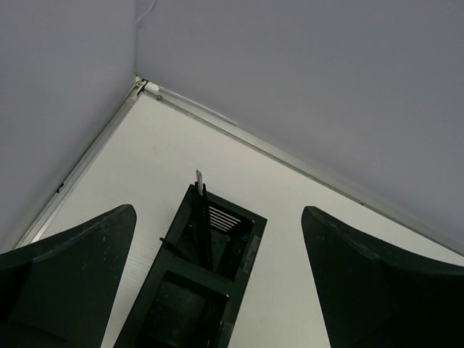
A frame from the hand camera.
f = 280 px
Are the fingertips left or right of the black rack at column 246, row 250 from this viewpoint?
Left.
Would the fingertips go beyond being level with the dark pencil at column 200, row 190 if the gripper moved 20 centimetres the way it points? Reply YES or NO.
YES.
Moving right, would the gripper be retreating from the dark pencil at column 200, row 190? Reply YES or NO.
YES.
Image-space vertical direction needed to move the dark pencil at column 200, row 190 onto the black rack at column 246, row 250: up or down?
Down.
